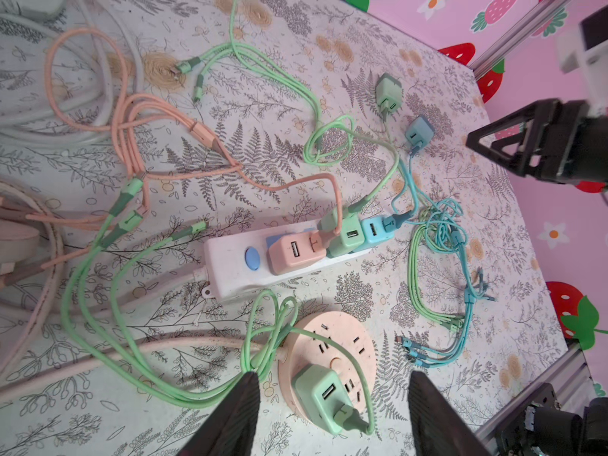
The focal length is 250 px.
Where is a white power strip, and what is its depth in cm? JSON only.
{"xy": [233, 279], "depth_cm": 22.6}
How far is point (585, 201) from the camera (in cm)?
58.0
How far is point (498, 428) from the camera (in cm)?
38.9
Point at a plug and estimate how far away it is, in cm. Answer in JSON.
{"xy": [420, 130], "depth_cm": 45.0}
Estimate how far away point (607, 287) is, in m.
0.559
